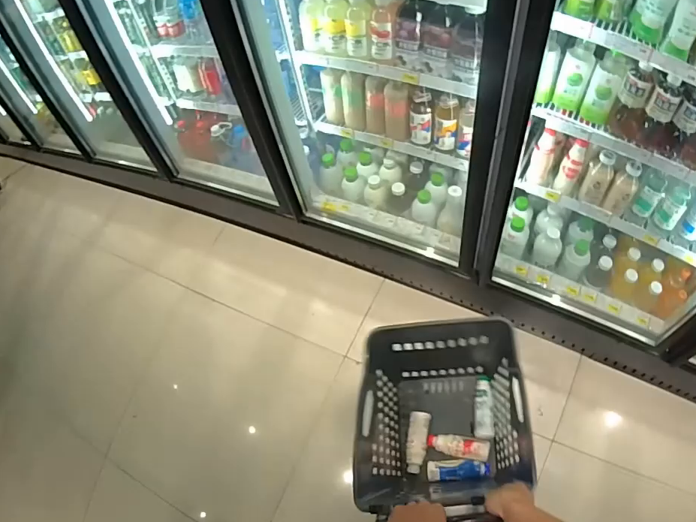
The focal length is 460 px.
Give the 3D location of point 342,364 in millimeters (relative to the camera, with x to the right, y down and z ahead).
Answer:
(-23, 401, 1779)

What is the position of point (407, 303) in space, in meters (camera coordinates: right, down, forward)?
(0.250, 0.177, 1.927)

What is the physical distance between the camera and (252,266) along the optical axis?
84.39 inches

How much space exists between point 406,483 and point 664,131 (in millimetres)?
1318

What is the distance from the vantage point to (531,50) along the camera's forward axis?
65.6 centimetres

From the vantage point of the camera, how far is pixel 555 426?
4.955 feet

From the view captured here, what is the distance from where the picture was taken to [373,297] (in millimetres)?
1963

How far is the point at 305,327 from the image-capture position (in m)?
1.885

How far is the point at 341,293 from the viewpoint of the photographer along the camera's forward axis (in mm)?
1983

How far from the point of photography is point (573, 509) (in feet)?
4.587

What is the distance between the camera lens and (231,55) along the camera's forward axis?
1084 millimetres

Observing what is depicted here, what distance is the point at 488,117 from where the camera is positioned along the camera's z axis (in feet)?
2.918

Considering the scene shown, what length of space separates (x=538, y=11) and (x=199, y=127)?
156.1 cm

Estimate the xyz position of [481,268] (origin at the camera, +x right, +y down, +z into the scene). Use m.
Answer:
(0.405, 0.018, 1.370)
